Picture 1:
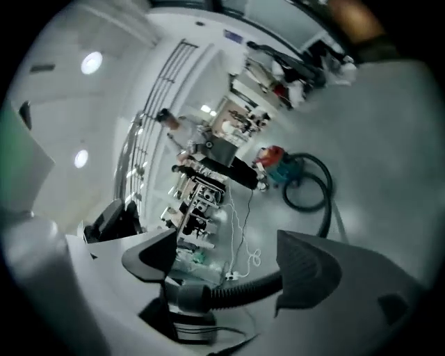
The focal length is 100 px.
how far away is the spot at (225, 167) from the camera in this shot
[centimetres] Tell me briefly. The depth is 139.3 cm.
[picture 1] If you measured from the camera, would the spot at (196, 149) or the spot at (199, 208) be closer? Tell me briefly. The spot at (196, 149) is the nearer one.
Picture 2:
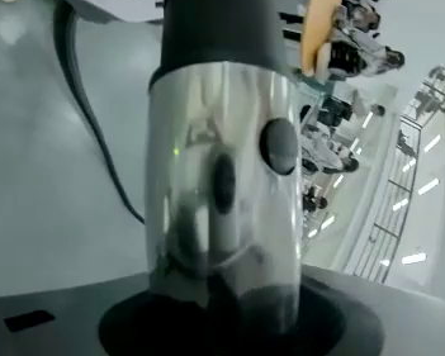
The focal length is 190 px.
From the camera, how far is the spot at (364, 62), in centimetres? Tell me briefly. It's 125.1 cm away.
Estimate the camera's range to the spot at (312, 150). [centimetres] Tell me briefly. 223.7 cm, roughly.
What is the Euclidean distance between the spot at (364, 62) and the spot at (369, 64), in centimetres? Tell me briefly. I get 4.9 cm.
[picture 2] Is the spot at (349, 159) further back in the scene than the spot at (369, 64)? yep
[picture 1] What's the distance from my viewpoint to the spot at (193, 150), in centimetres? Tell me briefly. 110.0 cm.
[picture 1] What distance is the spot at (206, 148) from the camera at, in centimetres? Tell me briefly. Around 120.5 cm.
